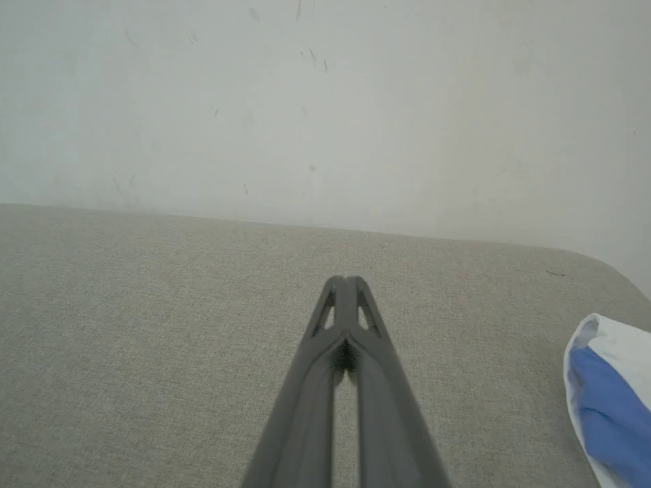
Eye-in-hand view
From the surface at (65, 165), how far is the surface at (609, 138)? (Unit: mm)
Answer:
926 mm
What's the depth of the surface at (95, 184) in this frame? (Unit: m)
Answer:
0.669 m
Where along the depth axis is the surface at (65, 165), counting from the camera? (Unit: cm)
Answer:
65.9 cm
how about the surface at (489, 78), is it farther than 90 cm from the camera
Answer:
No
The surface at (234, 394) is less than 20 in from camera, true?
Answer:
Yes
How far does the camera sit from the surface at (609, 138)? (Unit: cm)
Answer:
43.4 cm
